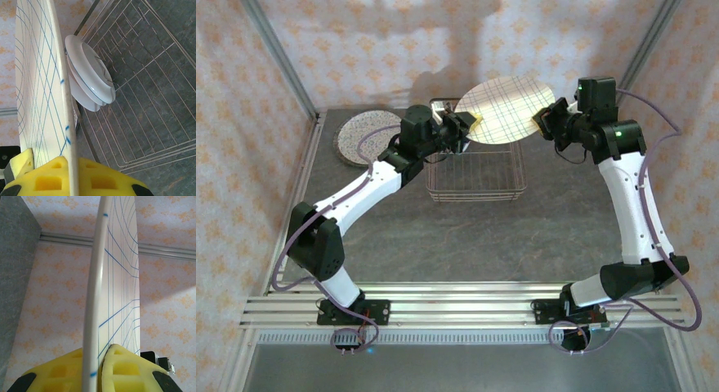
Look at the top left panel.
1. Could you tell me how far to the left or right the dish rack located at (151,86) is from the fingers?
Estimate: 195 millimeters right.
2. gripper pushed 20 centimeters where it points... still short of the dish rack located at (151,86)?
yes
